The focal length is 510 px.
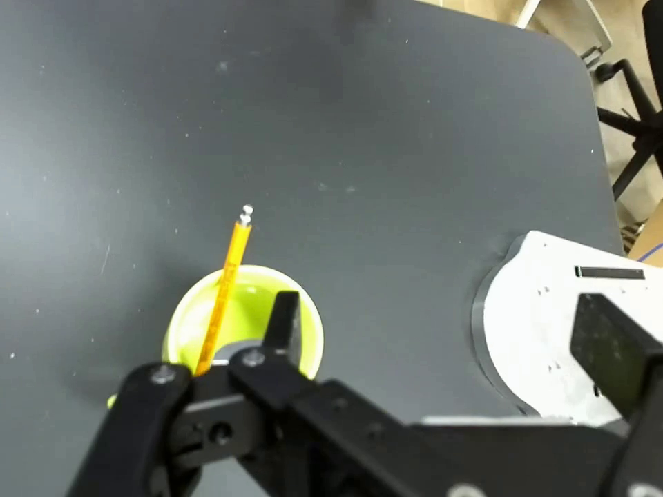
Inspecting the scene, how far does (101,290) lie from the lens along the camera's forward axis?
353 mm

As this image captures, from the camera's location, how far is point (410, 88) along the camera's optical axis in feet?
1.624

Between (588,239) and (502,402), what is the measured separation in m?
0.209

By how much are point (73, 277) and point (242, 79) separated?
0.683 ft

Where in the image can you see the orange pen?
[226, 289]

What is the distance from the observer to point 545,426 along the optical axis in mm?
95

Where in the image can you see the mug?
(308, 310)

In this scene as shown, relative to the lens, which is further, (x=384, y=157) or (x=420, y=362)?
(x=384, y=157)

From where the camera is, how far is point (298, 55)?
0.458 meters

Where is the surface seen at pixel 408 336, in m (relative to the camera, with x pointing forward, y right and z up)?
(0.429, 0.066, -0.075)

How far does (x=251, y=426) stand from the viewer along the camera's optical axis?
0.115 m

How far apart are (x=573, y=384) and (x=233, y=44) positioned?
0.426 meters

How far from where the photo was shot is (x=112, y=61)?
0.395 m

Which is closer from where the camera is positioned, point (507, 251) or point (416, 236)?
point (416, 236)

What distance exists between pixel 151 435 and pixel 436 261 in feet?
1.275

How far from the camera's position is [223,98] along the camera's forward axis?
0.421 m

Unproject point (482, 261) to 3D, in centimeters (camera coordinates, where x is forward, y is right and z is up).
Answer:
(47.6, 14.3, -1.2)

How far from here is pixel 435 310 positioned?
44.4 cm

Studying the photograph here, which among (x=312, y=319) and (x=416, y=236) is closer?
(x=312, y=319)
